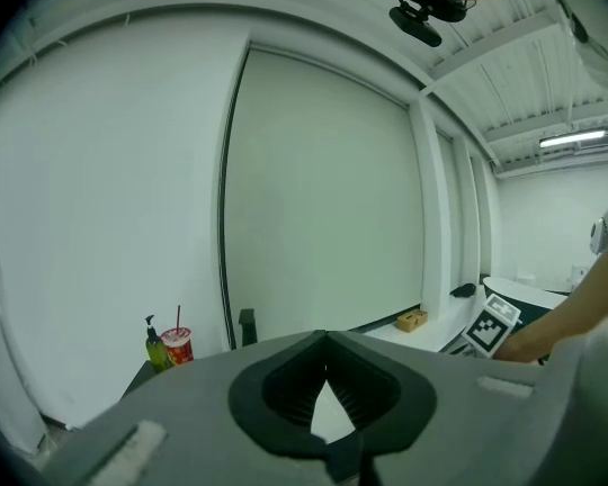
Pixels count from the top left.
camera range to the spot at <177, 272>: 548mm.
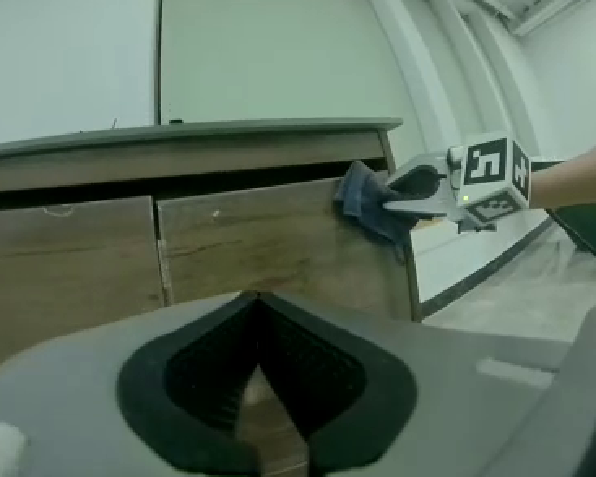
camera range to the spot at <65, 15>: 467mm.
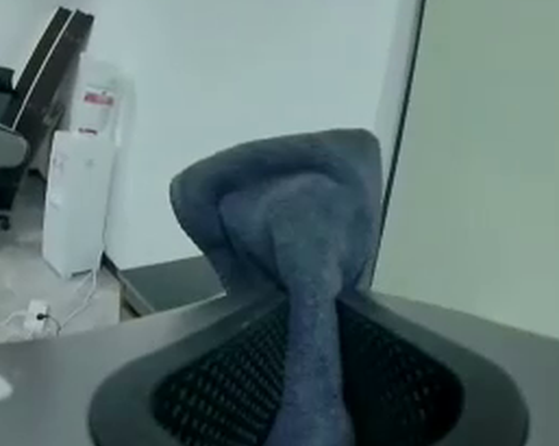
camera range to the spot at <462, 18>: 784mm.
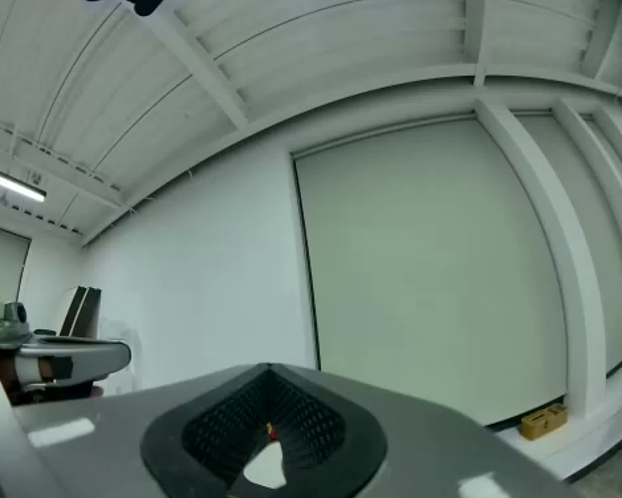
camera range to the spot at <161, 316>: 1210mm.
